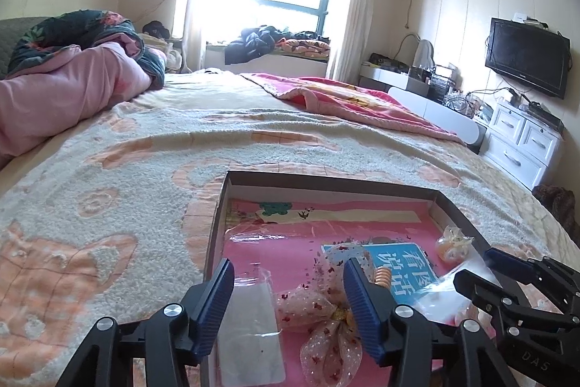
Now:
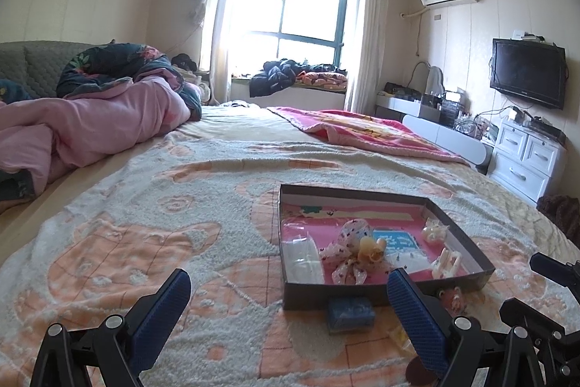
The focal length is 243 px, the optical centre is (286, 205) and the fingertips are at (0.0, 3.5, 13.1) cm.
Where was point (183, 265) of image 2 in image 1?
[82, 312]
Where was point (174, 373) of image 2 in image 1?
out of view
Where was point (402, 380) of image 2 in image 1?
out of view
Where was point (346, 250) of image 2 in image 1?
[327, 303]
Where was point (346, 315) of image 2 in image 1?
out of view
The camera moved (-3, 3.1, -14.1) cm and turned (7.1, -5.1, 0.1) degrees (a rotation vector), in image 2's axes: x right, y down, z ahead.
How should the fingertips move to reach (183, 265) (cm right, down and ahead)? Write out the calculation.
Same point in image 1: (82, 312)
Lens distortion: too large to triangulate
Depth ~ 27.1 cm
Right of the camera ~ -12.6 cm
Down from the camera ~ 7.3 cm
Offset = (right, down, depth) - fingertips = (-12.6, 7.3, 27.1) - (0.0, 3.5, 13.1) = (-12.6, 3.8, 14.0) cm
Would closing now pinch that exact spot? no
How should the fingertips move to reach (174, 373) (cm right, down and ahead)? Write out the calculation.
Same point in image 1: out of view, so can't triangulate
Depth ~ 14.4 cm
Right of the camera ~ -9.0 cm
Down from the camera ~ 13.4 cm
Offset = (right, down, depth) - fingertips = (-9.0, 13.4, 14.4) - (0.0, 3.5, 13.1) = (-9.0, 9.9, 1.3) cm
Would closing now pinch that exact spot? no
